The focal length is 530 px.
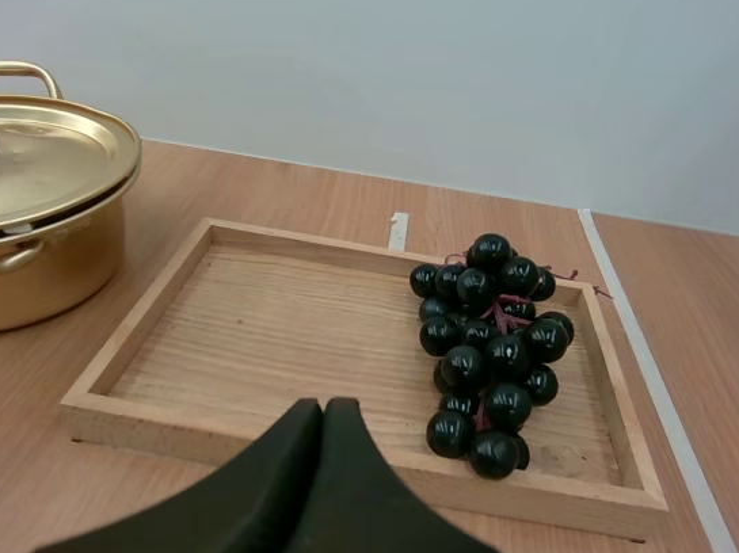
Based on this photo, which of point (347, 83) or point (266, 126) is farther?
point (266, 126)

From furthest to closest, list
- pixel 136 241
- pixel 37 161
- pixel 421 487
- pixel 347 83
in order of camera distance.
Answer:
pixel 347 83 > pixel 136 241 > pixel 37 161 > pixel 421 487

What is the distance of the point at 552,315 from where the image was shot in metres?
0.270

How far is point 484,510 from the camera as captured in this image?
226 millimetres

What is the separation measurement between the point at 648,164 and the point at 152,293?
40.3 centimetres

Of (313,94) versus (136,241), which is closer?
(136,241)

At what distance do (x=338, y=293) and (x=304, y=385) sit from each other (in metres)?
0.076

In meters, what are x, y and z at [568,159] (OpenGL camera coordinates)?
(0.172, 0.101, -0.448)

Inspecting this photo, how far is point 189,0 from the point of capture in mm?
411

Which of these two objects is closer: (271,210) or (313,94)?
(271,210)

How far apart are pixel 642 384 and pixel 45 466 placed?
310mm

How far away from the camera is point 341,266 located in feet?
1.141

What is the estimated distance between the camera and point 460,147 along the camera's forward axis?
1.490ft

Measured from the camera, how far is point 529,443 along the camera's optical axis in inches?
9.91

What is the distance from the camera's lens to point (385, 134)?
45.6cm

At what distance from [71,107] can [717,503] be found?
17.16 inches

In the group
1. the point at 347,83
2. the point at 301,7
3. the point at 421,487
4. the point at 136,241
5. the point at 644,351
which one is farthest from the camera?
the point at 347,83

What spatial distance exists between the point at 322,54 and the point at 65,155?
0.695 feet

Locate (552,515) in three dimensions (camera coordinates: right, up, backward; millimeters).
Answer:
(79, -104, -223)

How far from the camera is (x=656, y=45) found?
386mm

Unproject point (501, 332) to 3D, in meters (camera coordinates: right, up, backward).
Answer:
(0.066, -0.028, -0.261)

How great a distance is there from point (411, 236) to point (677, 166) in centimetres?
24.2

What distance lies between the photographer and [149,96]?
46.3 cm
